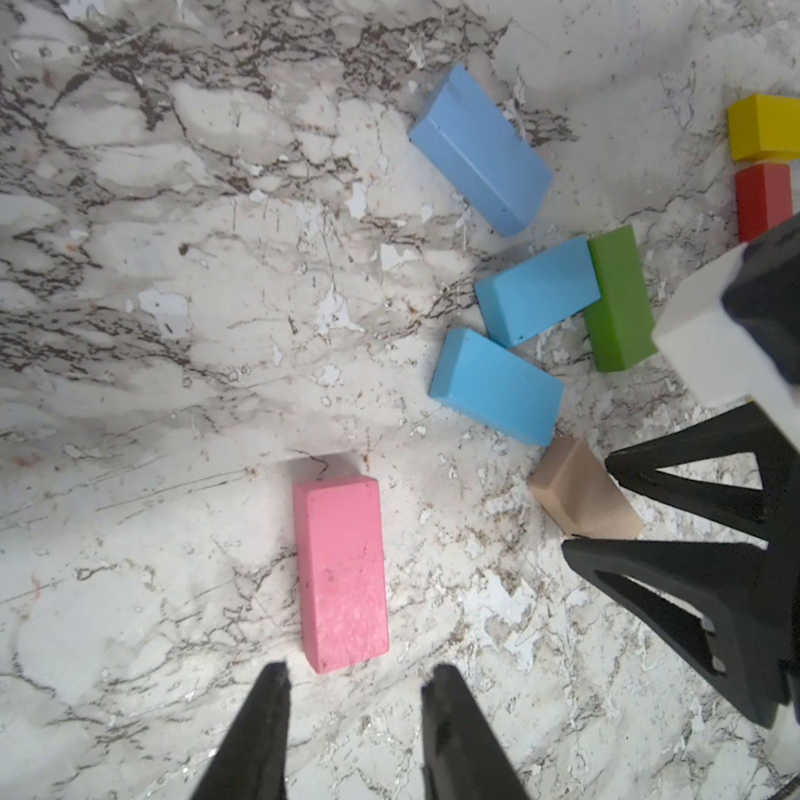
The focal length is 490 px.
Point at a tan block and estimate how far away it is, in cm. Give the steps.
Position in the image: (576, 490)
Opposite edges: (554, 522), (609, 476)
Size in pixels = sqrt((609 - 554)^2 + (522 - 476)^2) = 72 px
True size ≈ 3.3 cm
Depth = focal length * true size / size in pixels = 490 * 3.3 / 72 = 22.5 cm
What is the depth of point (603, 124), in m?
0.248
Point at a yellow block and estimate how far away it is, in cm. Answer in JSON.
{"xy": [771, 126], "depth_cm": 28.3}
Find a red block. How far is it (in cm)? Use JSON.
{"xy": [760, 200], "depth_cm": 28.3}
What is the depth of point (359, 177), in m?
0.192
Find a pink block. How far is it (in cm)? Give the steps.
Position in the image: (342, 573)
Opposite edges: (335, 480), (348, 665)
Size in pixels = sqrt((348 - 335)^2 + (665 - 480)^2) = 185 px
True size ≈ 6.2 cm
Depth = focal length * true size / size in pixels = 490 * 6.2 / 185 = 16.4 cm
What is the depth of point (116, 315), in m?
0.157
